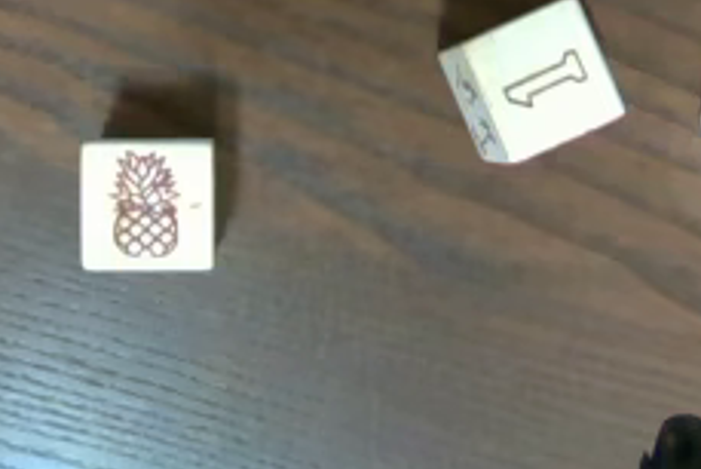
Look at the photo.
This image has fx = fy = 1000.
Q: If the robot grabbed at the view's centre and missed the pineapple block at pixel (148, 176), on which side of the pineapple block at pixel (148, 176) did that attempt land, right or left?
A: Right.
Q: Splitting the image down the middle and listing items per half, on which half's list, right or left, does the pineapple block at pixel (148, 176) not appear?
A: Right.
